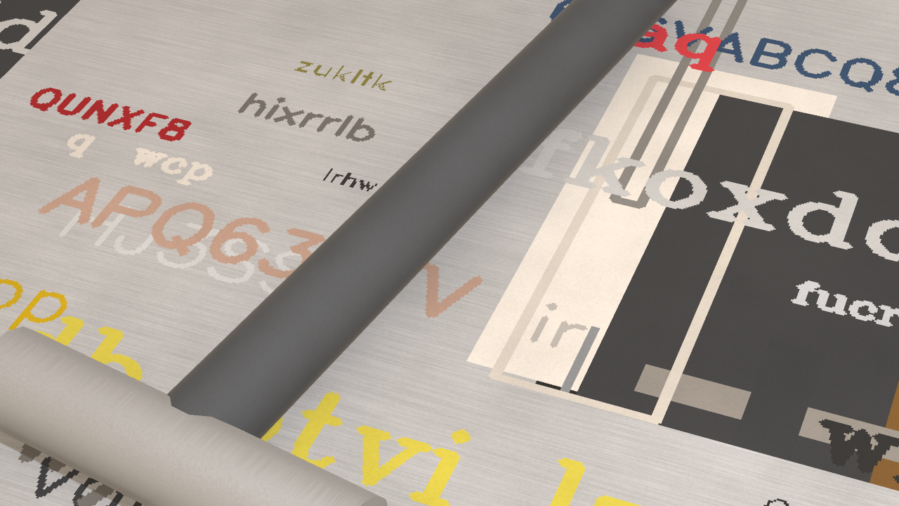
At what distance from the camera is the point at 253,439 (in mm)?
415

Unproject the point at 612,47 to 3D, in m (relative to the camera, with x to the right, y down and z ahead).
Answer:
(0.052, -0.065, 0.550)

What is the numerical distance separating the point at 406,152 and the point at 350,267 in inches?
3.38

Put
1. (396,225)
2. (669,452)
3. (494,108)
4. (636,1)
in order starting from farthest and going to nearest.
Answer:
1. (636,1)
2. (494,108)
3. (396,225)
4. (669,452)

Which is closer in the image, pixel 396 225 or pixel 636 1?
pixel 396 225

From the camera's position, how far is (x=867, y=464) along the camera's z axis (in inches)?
17.28

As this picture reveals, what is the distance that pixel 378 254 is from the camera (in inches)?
18.39

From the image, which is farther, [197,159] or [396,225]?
[197,159]

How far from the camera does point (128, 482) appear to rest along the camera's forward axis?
41.8cm

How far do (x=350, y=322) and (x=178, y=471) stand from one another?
0.069 meters

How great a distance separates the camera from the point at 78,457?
424 millimetres

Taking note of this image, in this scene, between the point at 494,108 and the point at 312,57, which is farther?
the point at 312,57

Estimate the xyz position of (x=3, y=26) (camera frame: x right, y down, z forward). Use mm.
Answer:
(-154, -78, 595)

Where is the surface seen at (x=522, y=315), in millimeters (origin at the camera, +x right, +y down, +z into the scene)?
(20, 18, 482)

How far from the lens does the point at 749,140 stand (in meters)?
0.540

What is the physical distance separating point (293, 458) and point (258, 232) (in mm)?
116

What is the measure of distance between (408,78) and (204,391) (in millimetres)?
176

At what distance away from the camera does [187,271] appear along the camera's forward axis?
498 millimetres

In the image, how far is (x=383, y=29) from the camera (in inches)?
23.22

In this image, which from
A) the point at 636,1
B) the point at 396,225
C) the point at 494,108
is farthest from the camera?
the point at 636,1

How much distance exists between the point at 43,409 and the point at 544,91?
7.23 inches

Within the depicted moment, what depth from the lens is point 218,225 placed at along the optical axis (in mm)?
513

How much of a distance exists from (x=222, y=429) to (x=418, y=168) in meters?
0.110
